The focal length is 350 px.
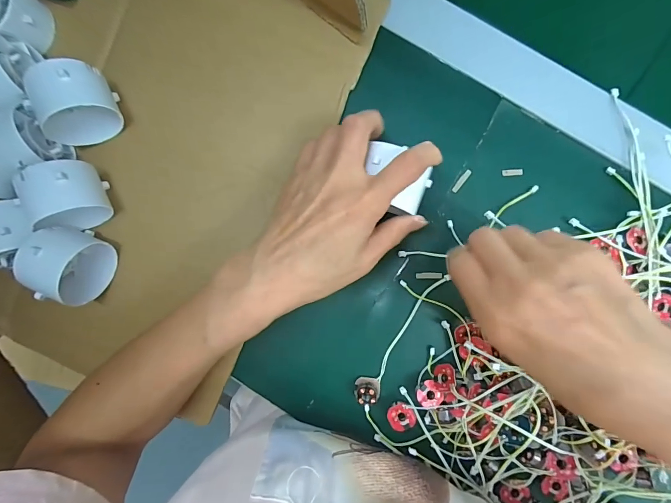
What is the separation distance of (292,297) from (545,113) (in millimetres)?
229

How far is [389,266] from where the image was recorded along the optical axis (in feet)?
0.885

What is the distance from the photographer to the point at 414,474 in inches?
8.77

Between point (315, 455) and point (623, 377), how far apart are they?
0.523 feet

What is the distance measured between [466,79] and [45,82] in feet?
0.928

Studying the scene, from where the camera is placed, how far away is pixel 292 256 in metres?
0.205

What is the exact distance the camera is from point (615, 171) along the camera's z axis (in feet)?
0.839

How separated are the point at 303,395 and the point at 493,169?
22.7 cm

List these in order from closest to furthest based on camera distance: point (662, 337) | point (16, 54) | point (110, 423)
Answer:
point (662, 337) < point (110, 423) < point (16, 54)

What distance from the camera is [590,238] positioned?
0.829 feet

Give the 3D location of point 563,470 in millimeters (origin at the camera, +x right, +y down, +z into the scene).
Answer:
(157, 151, 245)

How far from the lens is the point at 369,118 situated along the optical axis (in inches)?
8.65

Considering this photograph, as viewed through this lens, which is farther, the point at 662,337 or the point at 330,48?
the point at 330,48

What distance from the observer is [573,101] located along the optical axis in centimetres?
26.2

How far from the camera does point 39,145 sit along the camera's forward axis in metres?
0.243

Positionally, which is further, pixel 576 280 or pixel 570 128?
pixel 570 128

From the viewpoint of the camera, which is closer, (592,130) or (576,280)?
(576,280)

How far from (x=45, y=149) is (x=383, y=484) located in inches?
12.36

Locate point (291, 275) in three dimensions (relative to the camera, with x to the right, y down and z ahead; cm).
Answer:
(-2.6, 1.4, 20.5)

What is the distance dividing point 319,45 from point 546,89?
0.172 m

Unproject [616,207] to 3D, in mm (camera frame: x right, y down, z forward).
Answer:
(201, -31, 254)

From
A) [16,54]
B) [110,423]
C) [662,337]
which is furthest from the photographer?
[16,54]

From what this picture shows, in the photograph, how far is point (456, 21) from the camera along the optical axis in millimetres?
262
